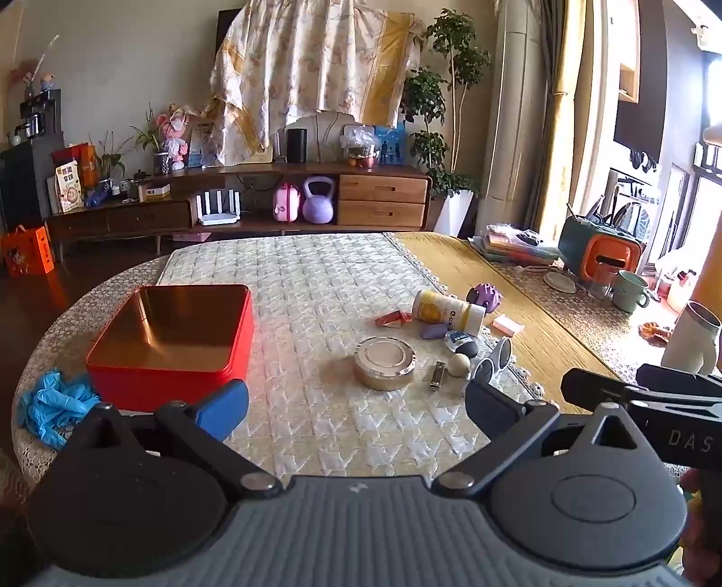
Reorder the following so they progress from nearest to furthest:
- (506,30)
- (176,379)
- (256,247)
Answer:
1. (176,379)
2. (256,247)
3. (506,30)

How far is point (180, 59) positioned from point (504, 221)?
7.431 feet

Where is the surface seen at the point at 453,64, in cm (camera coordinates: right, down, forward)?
(56.3, -138.8, 157.1)

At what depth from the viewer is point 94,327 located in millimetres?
439

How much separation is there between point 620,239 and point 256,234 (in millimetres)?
1897

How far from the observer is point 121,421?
0.072 m

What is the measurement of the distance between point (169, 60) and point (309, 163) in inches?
46.83

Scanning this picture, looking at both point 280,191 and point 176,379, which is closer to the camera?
point 176,379

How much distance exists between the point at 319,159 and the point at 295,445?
199.3cm

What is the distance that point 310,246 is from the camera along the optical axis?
749 mm

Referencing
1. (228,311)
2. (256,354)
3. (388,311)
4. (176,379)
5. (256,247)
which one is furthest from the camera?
(256,247)

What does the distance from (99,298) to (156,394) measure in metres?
0.369

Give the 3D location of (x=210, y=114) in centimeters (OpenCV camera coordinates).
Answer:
(-87.2, -110.9, 165.3)

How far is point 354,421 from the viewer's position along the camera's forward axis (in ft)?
1.122

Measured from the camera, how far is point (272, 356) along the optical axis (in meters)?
0.425

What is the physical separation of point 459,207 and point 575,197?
2.397 ft

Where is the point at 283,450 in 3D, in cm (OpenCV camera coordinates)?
(-7.2, 14.6, 30.3)

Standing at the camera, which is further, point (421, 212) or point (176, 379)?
point (421, 212)

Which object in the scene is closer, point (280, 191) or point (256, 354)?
point (256, 354)

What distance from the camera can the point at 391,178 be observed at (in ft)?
5.839

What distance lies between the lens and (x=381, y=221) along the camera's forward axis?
1.898 metres

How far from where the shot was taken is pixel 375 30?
152.1 centimetres

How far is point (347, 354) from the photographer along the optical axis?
1.443 ft
